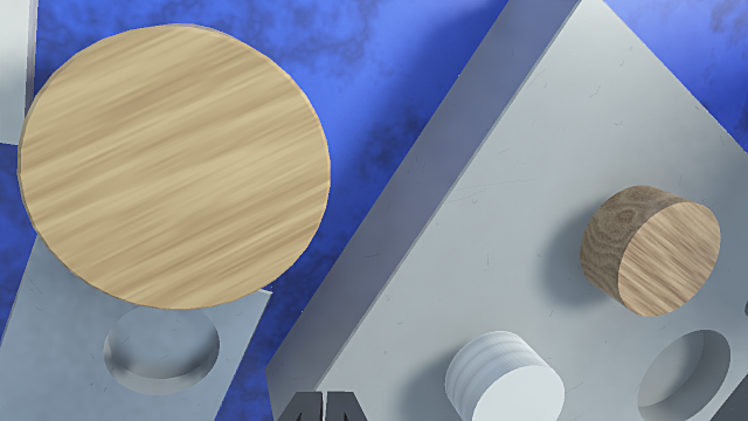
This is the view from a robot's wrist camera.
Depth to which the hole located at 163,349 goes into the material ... 0.7 cm
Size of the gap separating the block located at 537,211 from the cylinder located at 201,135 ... 2.9 cm
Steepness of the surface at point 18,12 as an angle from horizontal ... 0 degrees
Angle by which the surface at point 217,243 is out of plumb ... 90 degrees
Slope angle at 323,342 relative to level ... 90 degrees
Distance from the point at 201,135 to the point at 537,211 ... 8.4 cm
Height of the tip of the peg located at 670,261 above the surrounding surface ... 1.4 cm
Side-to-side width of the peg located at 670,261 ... 3.2 cm
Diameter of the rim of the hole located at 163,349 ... 2.8 cm
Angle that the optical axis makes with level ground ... 64 degrees
